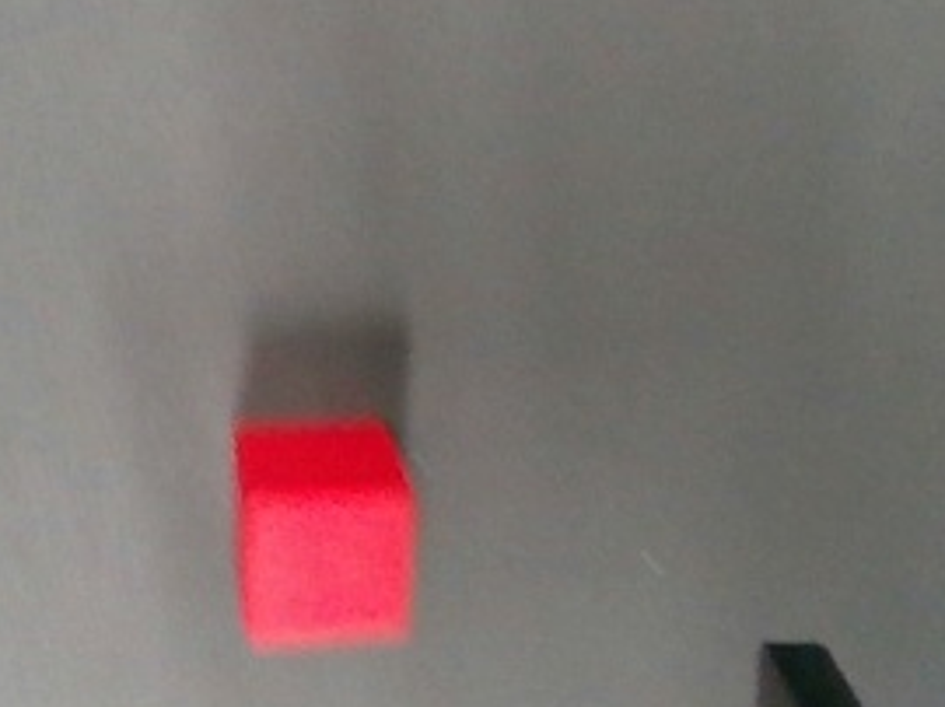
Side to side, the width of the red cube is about 37 mm.
